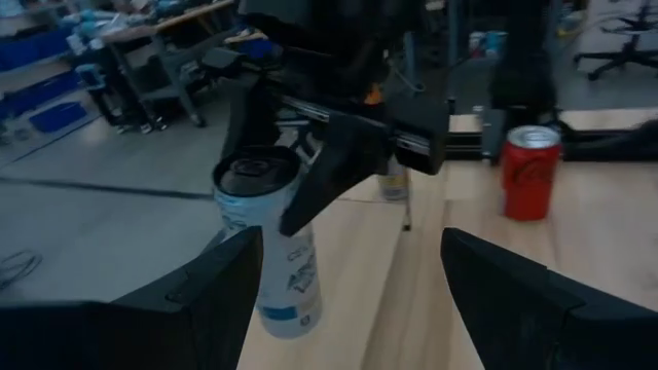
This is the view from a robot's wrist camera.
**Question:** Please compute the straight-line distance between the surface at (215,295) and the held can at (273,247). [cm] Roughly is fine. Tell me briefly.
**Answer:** 14 cm

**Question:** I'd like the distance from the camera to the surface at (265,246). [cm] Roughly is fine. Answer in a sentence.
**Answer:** It's roughly 20 cm from the lens.

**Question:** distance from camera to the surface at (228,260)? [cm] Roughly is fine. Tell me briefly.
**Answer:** Maybe 8 cm.

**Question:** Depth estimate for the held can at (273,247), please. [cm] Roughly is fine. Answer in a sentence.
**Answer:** It's about 20 cm away.

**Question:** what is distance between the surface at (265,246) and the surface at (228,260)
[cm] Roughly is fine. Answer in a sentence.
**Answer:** It's about 13 cm.

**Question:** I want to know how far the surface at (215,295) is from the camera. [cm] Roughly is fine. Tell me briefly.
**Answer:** Around 7 cm.

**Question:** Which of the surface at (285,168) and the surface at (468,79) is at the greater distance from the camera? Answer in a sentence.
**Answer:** The surface at (468,79) is deeper.

